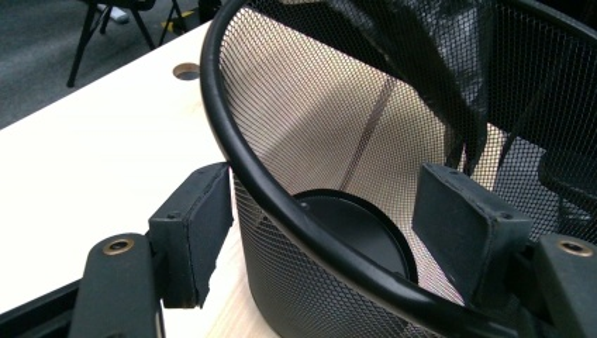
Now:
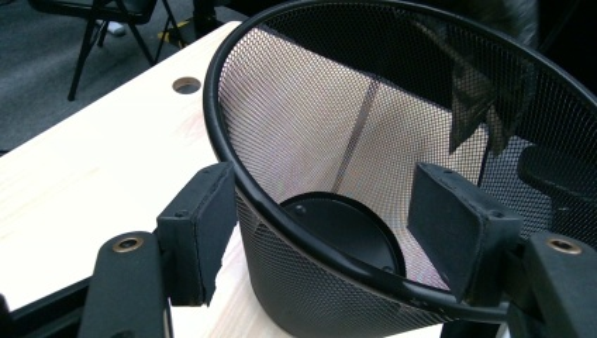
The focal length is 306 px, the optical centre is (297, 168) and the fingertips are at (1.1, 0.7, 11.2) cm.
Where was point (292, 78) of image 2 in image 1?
[299, 66]
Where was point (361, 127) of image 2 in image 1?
[375, 123]
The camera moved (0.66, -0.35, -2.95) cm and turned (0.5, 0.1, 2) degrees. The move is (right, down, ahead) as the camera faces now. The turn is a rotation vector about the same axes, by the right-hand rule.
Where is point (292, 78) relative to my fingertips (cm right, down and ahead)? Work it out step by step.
Same point in image 1: (299, 66)
Lens distortion: small
With the camera's turn undone = (299, 66) rotated by (-0.5, -0.1, -2) degrees = (295, 69)
Disparity in y = 69 - 78 = -9 px, too small to triangulate
Estimated depth ≈ 24.8 cm
Right of the camera = (x - centre x) * depth / focal length = (292 - 297) * 24.8 / 306 = -0.4 cm
Down from the camera = (y - centre y) * depth / focal length = (78 - 168) * 24.8 / 306 = -7.3 cm
From the fingertips = (right, down, depth) - fingertips = (-0.4, -7.3, 24.8) - (1.1, 0.7, 11.2) = (-1.5, -8.0, 13.6) cm
Between the fingers? no
